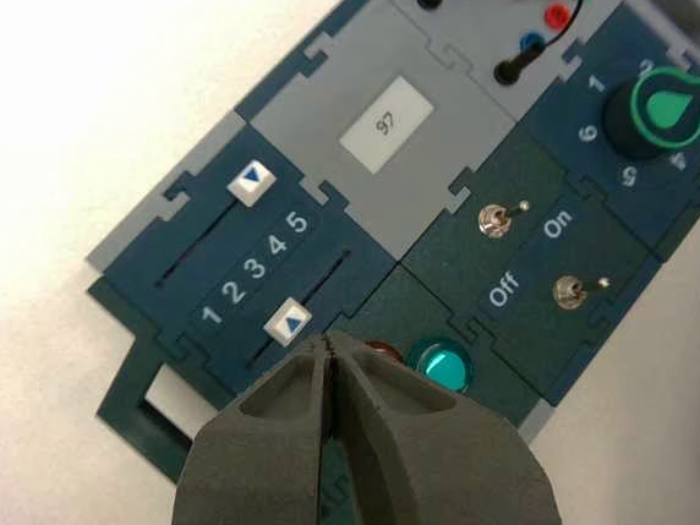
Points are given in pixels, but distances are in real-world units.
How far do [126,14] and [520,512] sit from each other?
0.874 feet

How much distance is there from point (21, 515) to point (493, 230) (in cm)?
25.8

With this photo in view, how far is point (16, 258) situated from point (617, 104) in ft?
1.001

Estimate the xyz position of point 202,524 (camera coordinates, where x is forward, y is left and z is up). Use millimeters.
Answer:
(67, 19, -34)

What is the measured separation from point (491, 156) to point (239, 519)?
9.71 inches

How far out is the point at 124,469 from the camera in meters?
0.229

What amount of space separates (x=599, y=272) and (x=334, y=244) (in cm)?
14.1

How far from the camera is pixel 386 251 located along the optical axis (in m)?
0.263

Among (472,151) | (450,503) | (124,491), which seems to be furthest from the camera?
(472,151)

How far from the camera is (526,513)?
72 millimetres

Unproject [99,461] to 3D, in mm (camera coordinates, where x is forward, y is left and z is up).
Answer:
(226, 112, -90)

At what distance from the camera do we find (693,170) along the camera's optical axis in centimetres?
30.9

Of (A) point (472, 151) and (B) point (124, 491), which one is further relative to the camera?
(A) point (472, 151)

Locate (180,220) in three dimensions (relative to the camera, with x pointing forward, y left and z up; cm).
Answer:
(23.8, 7.8, 1.9)

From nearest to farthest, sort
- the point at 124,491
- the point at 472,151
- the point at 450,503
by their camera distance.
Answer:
the point at 450,503
the point at 124,491
the point at 472,151

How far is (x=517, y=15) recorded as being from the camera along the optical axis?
0.955 feet

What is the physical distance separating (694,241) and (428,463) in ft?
0.995

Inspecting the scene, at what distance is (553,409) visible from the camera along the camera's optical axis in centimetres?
27.6

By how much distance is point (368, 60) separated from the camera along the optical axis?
0.885 feet

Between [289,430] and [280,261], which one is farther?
[280,261]

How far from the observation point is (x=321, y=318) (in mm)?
251

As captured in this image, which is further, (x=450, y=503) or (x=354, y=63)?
(x=354, y=63)

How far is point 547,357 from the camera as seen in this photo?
0.278 m
